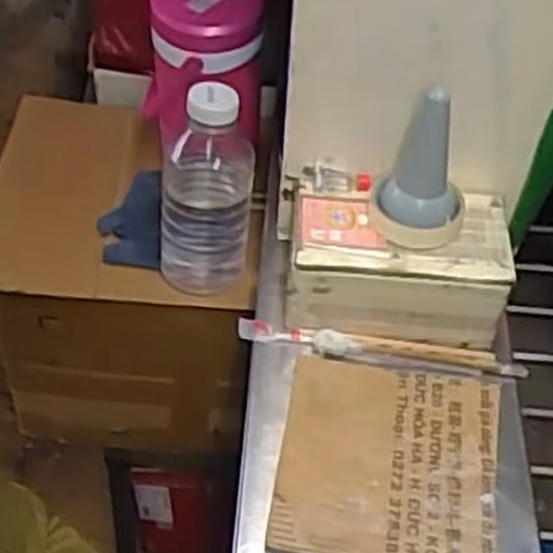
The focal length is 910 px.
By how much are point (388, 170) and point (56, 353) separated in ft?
1.541

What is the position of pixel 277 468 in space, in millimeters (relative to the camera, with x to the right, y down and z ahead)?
(0, 158, 749)

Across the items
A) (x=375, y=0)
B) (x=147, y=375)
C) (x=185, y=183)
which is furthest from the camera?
(x=147, y=375)

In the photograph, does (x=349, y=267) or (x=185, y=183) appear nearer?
(x=349, y=267)

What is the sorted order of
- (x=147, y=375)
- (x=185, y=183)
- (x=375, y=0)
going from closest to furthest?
(x=375, y=0)
(x=185, y=183)
(x=147, y=375)

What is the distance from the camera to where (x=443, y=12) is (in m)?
0.737

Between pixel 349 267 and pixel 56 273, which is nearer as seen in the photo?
pixel 349 267

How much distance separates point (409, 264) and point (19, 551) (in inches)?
19.90

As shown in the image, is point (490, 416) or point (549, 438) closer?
point (490, 416)

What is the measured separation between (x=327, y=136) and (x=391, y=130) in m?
0.061

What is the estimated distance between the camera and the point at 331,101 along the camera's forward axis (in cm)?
80.6

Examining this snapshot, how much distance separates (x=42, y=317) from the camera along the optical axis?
1046 millimetres

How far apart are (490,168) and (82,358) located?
1.736 feet

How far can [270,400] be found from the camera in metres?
0.794

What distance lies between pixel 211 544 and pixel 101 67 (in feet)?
2.349

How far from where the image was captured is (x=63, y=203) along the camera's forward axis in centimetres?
111.8

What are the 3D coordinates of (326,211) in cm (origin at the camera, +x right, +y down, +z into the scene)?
(4.6, -6.0, 85.3)

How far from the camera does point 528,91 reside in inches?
30.43

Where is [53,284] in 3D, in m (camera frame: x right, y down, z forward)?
(-0.240, 0.009, 0.980)

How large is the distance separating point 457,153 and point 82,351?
0.506 m

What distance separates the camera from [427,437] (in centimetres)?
77.3

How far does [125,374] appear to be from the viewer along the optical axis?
42.89 inches

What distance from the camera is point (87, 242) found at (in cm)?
107.4
